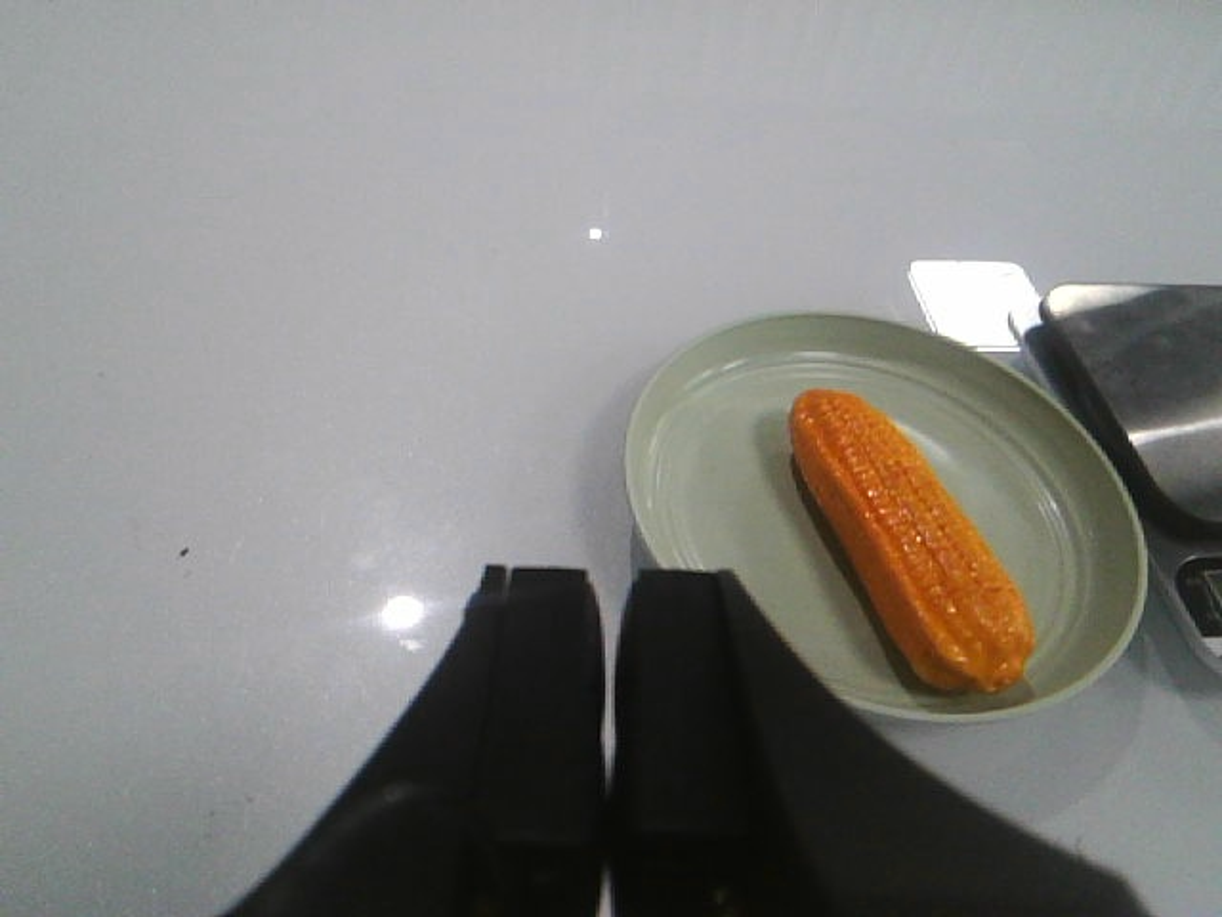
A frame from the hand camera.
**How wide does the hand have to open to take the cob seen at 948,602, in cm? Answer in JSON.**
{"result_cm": 4.3}

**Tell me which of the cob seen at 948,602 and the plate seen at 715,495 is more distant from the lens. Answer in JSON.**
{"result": "plate"}

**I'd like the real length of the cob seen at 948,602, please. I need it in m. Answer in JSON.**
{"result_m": 0.132}

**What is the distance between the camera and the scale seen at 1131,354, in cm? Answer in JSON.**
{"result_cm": 41.2}

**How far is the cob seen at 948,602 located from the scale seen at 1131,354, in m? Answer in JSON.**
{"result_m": 0.176}

